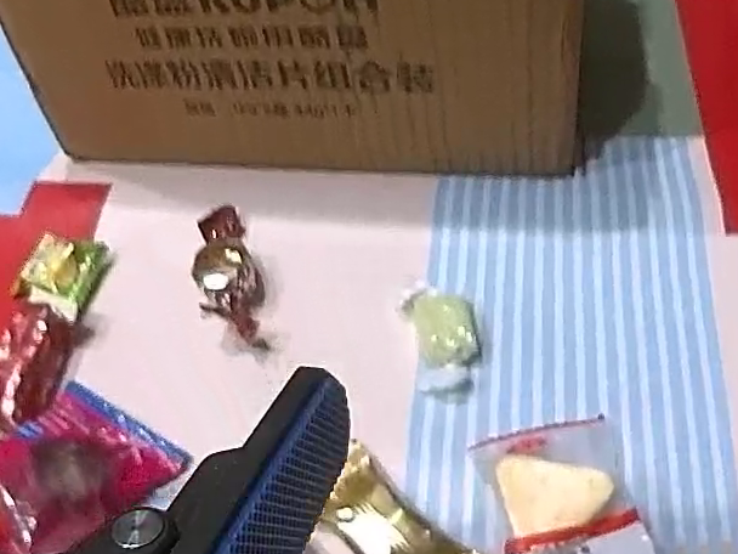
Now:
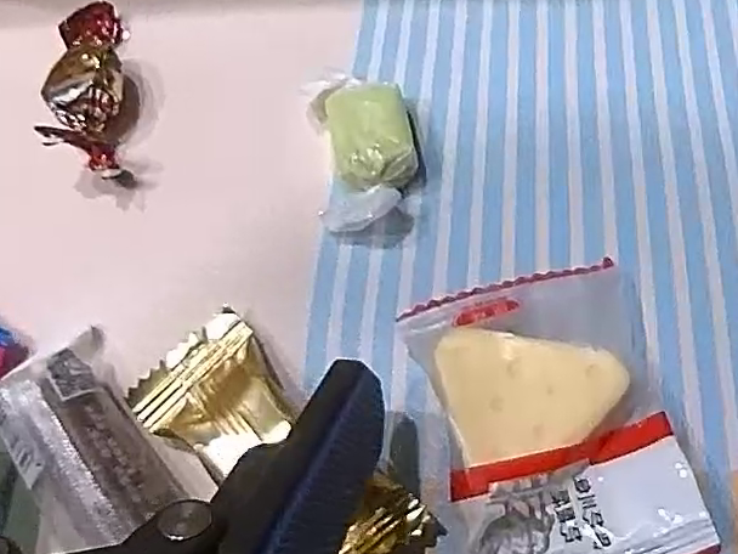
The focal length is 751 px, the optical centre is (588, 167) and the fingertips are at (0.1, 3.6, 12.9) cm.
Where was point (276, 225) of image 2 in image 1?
[380, 385]
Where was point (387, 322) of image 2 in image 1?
[461, 451]
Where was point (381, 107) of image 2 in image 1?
[455, 312]
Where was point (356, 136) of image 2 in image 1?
[438, 330]
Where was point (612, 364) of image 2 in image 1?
[603, 478]
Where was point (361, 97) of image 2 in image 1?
[440, 303]
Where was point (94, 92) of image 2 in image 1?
[238, 281]
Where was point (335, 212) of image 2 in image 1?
[423, 378]
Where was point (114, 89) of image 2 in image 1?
[250, 278]
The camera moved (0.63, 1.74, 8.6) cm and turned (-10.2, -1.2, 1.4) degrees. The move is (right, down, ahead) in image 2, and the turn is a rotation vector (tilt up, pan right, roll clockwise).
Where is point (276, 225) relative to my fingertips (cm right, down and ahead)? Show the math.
In image 1: (380, 385)
Lens distortion: large, but it has little effect on this depth
Corrected for the turn = (380, 385) rotated by (10.2, 1.2, -1.4) degrees = (407, 250)
Shift in x = 407 - 276 = 131 px
Pixels from centre = 407 - 588 = -181 px
Depth = (focal length * move right - pixels from centre * move ahead) / shift = (751 * 0.63 - (-181) * 8.6) / 131 = (473.13 - (-1556.6)) / 131 = 2029.73 / 131 = 15.5 cm
Right of the camera: about -6.9 cm
Down from the camera: about 1.3 cm
Offset = (right, down, depth) - fingertips = (-6.9, 1.3, 15.5) - (0.1, 3.6, 12.9) = (-7.0, -2.3, 2.6) cm
Would the fingertips close on that exact spot? no
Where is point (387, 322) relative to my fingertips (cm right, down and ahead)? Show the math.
In image 1: (461, 451)
Lens distortion: large, but it has little effect on this depth
Corrected for the turn = (461, 451) rotated by (10.2, 1.2, -1.4) degrees = (488, 308)
Shift in x = 488 - 387 = 101 px
Pixels from centre = 488 - 588 = -100 px
Depth = (focal length * move right - pixels from centre * move ahead) / shift = (751 * 0.63 - (-100) * 8.6) / 101 = (473.13 - (-860)) / 101 = 1333.13 / 101 = 13.2 cm
Right of the camera: about -3.7 cm
Down from the camera: about 2.8 cm
Offset = (right, down, depth) - fingertips = (-3.7, 2.8, 13.2) - (0.1, 3.6, 12.9) = (-3.8, -0.8, 0.3) cm
Would the fingertips close on that exact spot? maybe
